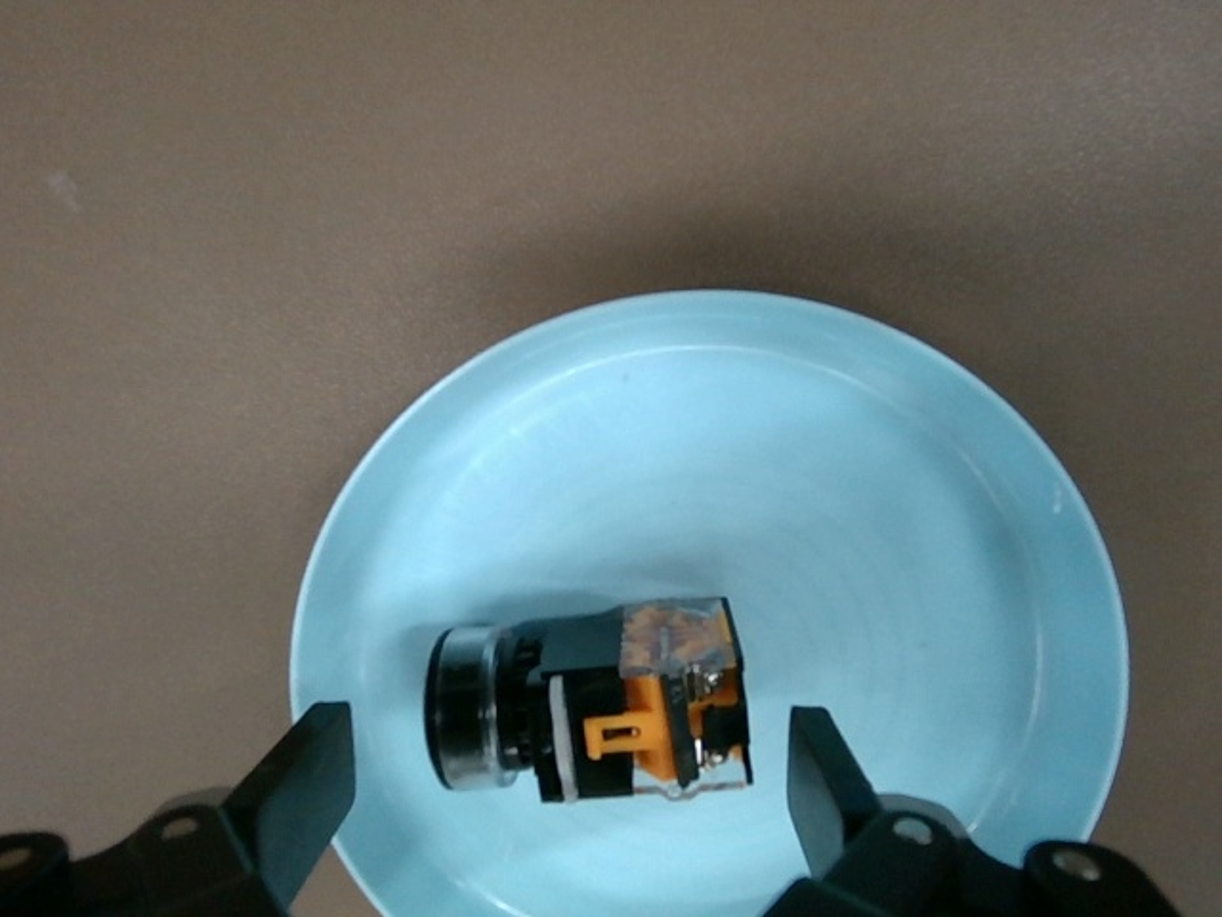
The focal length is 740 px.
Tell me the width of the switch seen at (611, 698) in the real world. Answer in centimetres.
approx. 3.9 cm
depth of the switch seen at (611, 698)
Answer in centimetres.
approx. 14.8 cm
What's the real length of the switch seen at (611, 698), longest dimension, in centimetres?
approx. 6.5 cm
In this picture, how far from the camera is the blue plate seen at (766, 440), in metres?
approx. 0.165 m
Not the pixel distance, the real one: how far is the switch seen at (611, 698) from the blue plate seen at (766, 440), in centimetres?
approx. 6.5 cm
